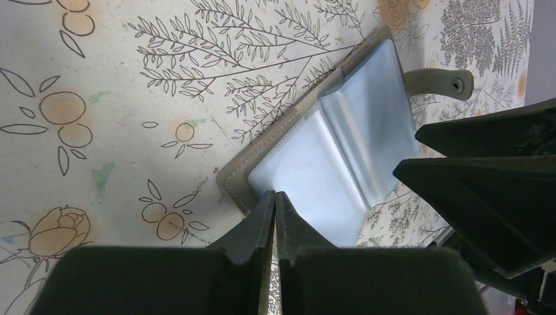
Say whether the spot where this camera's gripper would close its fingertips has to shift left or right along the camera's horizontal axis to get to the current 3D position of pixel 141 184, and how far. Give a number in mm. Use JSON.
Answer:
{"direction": "left", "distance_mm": 54}

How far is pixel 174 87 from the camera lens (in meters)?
0.12

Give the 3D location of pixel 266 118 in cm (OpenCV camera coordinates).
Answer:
(-0.7, -2.2, 14.7)

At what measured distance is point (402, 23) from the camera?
0.693 ft

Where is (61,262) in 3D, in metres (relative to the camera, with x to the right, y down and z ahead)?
(-0.026, 0.012, 0.033)

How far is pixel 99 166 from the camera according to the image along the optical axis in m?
0.10

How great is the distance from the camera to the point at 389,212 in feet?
0.78

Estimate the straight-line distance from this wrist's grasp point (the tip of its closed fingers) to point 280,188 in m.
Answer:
0.008

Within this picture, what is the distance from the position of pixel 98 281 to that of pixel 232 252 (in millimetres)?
43

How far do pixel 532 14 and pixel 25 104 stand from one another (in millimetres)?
580

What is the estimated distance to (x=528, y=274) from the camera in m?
0.29

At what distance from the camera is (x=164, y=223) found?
4.81 inches

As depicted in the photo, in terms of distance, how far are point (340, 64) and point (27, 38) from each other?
0.486ft

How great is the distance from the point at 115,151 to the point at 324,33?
0.13 meters

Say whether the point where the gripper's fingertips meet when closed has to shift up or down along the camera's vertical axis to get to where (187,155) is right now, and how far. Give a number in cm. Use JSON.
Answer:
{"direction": "up", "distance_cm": 2.1}

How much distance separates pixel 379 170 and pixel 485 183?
0.212 feet

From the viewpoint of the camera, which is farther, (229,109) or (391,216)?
(391,216)

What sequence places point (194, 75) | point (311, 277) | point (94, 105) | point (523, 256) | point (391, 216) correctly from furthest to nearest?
point (391, 216) → point (523, 256) → point (194, 75) → point (94, 105) → point (311, 277)

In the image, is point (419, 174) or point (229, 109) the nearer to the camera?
point (229, 109)

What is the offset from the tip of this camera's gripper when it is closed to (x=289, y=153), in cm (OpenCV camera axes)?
(0.8, -2.3, 0.7)

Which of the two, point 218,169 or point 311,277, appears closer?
point 311,277

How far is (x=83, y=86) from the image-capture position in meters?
0.10

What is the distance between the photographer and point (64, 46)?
0.306ft

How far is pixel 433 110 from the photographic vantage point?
0.26 meters

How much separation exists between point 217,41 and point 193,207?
7.6cm

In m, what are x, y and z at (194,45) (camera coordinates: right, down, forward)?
(-0.036, -0.049, 0.119)

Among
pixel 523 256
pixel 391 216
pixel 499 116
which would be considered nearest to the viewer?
pixel 523 256
